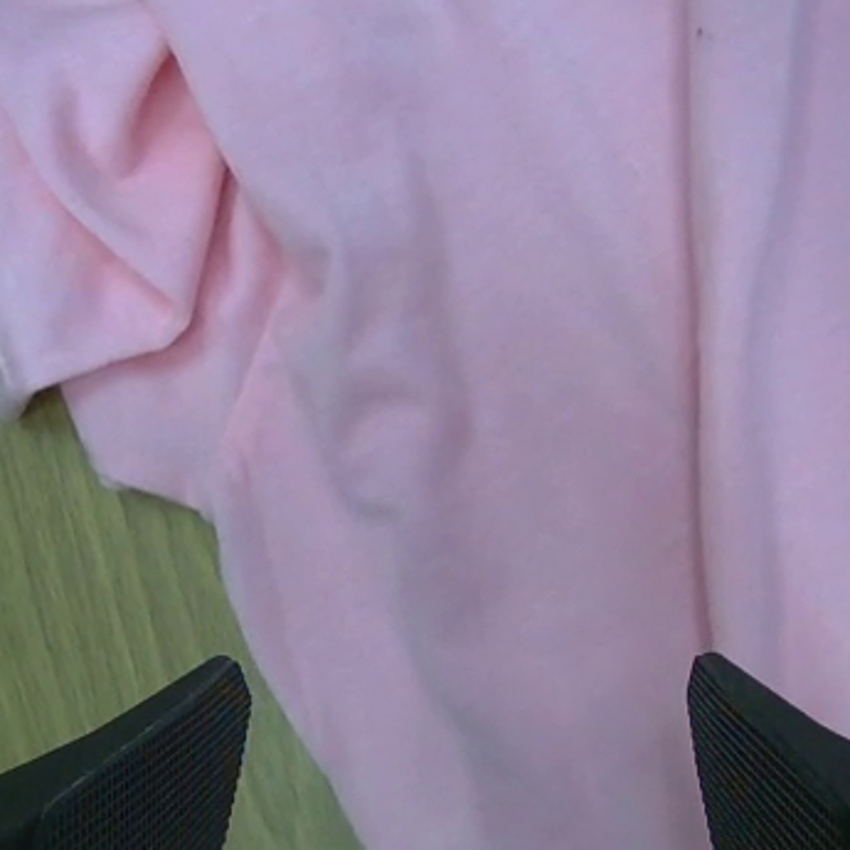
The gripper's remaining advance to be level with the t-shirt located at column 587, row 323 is 9.7 centimeters.
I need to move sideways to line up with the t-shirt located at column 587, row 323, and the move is 2.6 centimeters right.
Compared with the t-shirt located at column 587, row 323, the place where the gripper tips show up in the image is lower.
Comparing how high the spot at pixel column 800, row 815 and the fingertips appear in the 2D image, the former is lower.
